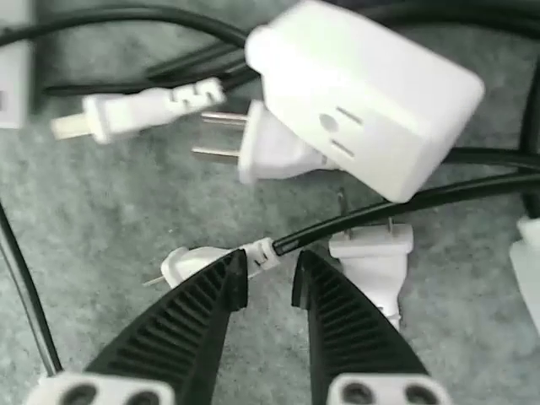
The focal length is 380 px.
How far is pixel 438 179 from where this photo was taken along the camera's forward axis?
124 mm

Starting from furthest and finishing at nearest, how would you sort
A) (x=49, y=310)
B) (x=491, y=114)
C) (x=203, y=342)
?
1. (x=49, y=310)
2. (x=491, y=114)
3. (x=203, y=342)

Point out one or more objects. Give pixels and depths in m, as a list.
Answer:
- small plug (190,264): 0.149 m

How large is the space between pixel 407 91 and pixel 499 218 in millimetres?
59

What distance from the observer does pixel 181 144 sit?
0.483 feet

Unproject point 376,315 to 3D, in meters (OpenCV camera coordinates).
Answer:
(0.028, 0.030, 0.098)

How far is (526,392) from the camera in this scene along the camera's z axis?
0.436ft

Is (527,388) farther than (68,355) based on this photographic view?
No

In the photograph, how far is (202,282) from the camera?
111mm

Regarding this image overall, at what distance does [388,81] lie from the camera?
9.4 cm

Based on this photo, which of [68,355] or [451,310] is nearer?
[451,310]

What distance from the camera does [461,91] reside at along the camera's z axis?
0.090 meters

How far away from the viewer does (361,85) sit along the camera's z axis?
0.312 ft

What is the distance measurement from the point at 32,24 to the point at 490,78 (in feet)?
0.520

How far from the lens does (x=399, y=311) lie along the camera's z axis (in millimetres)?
139

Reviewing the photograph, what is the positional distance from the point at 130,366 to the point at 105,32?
0.389 feet

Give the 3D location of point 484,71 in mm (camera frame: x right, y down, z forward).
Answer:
(64, -38, 114)
